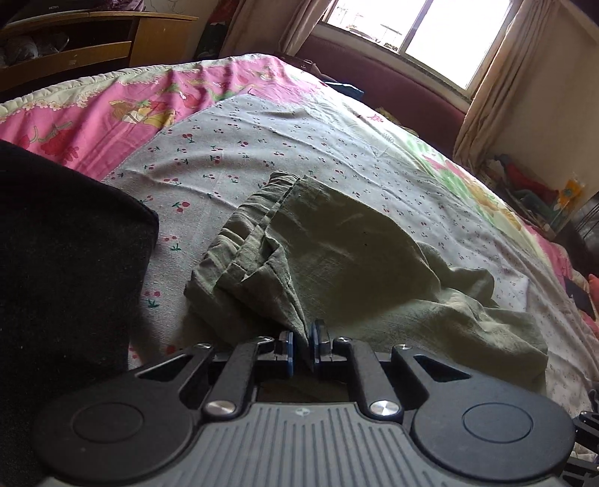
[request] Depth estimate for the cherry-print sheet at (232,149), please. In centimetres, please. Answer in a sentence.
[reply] The distance from the camera to the cherry-print sheet at (232,149) is 29.1 cm.
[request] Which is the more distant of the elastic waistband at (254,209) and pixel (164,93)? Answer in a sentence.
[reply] Between the elastic waistband at (254,209) and pixel (164,93), the object deeper in the scene is pixel (164,93).
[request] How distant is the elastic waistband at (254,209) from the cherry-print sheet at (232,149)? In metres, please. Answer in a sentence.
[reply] Between the cherry-print sheet at (232,149) and the elastic waistband at (254,209), the distance is 0.132 m.
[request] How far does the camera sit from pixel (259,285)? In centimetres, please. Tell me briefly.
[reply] Pixel (259,285) is at a depth of 13.3 cm.
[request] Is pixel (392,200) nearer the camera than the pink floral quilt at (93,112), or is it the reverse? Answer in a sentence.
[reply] Of pixel (392,200) and the pink floral quilt at (93,112), the shallower in depth is the pink floral quilt at (93,112).
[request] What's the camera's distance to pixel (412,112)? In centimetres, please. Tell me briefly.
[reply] The range from the camera to pixel (412,112) is 176.5 cm.
